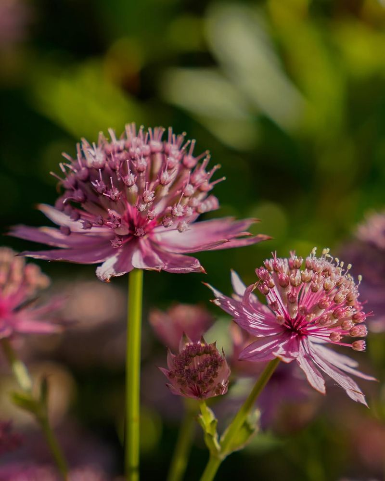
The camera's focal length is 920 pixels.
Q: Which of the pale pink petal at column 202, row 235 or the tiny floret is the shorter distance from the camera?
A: The tiny floret
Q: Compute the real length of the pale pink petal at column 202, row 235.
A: 0.6 inches
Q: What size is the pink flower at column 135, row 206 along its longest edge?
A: 1.3 inches
